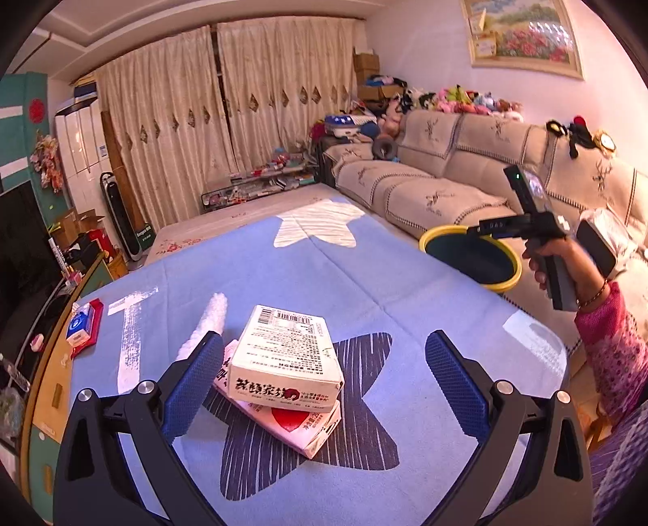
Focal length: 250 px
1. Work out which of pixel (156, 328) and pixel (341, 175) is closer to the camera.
pixel (156, 328)
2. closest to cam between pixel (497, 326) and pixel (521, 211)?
pixel (497, 326)
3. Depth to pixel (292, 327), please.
about 8.5 inches
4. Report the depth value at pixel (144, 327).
about 11.9 inches
